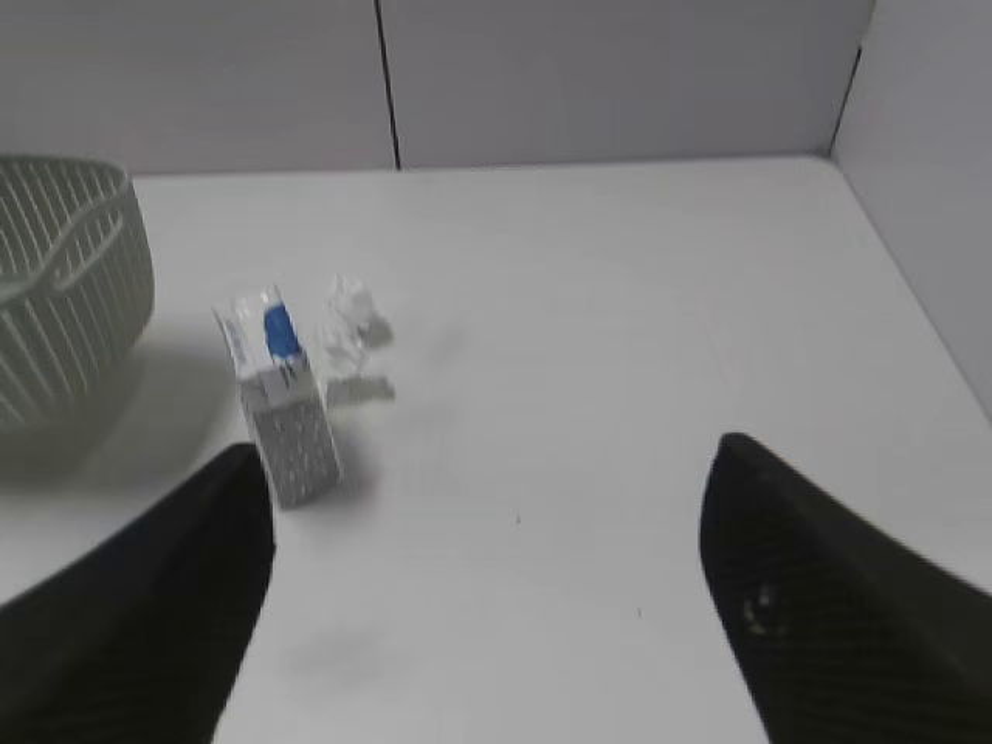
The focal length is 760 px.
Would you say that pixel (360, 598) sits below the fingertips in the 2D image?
yes
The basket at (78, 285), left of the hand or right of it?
left
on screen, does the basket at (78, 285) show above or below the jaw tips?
above
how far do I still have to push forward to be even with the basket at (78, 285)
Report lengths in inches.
~11 inches
